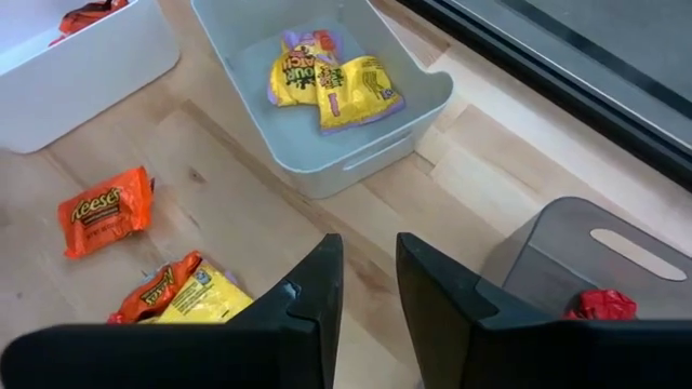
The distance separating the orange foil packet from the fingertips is 26.5 centimeters.
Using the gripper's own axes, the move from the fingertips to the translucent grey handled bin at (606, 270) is 18.2 centimeters right, 8.8 centimeters down and 12.5 centimeters forward.
